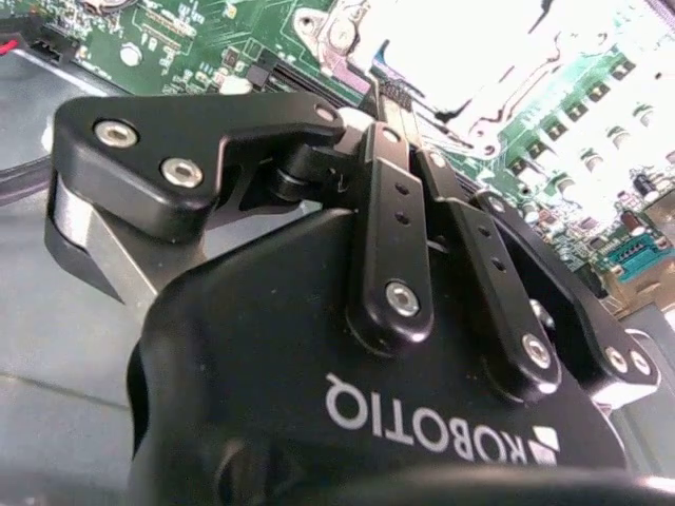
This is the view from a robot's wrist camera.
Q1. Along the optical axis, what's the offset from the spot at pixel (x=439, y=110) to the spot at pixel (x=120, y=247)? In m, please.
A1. I'd say -0.102 m.

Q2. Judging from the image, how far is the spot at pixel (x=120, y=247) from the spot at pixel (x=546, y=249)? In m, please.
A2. It's about 0.098 m.

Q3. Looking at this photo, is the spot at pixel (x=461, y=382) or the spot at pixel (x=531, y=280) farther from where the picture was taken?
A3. The more distant is the spot at pixel (x=531, y=280).

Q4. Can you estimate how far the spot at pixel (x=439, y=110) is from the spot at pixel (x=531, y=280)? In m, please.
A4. Best guess: 0.094 m.

